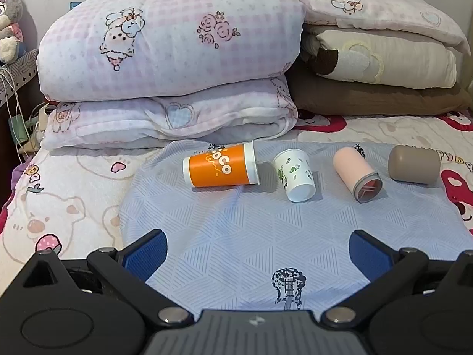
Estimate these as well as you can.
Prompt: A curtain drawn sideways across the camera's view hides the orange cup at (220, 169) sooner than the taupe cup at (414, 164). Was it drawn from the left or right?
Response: left

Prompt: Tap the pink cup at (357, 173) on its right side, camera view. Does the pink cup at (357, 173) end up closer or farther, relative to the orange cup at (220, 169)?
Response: closer

